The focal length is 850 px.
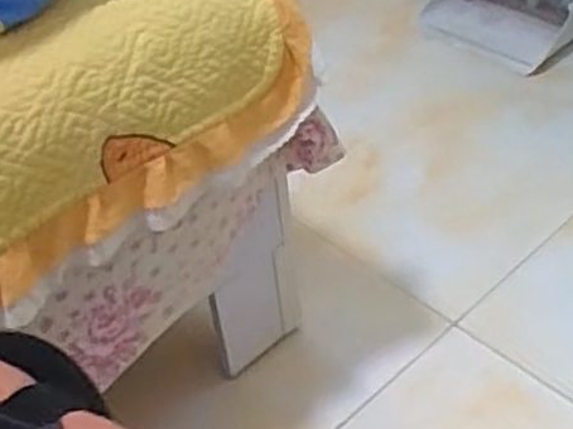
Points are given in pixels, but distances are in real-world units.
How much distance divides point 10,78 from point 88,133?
67mm

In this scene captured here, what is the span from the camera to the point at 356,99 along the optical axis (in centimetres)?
149.5

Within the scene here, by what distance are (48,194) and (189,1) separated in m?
0.206

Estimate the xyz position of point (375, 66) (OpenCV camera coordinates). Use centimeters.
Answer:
(15.6, -26.0, 147.4)

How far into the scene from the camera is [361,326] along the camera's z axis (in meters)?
1.048

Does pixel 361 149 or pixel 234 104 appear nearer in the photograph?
pixel 234 104

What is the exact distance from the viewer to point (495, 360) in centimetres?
96.1

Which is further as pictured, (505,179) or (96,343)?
(505,179)

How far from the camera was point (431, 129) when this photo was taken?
4.242 ft

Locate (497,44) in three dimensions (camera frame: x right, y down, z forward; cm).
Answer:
(37.9, -30.4, 148.7)

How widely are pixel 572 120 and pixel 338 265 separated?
1.547ft

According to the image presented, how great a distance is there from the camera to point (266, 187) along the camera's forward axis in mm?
855

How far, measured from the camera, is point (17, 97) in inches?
25.14

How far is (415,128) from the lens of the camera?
1297mm

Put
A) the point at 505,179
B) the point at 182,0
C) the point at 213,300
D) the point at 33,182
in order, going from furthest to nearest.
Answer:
the point at 505,179
the point at 213,300
the point at 182,0
the point at 33,182

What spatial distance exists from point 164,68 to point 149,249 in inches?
6.20

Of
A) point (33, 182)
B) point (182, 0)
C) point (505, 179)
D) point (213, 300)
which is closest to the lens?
point (33, 182)

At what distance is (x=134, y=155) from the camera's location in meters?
0.691

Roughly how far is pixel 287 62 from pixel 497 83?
2.499 feet

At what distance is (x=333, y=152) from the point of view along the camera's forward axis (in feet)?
2.787

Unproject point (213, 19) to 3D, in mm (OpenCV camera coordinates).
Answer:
(-61, -167, 733)

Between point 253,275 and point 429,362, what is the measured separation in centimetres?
23.8

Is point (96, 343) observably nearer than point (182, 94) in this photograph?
No
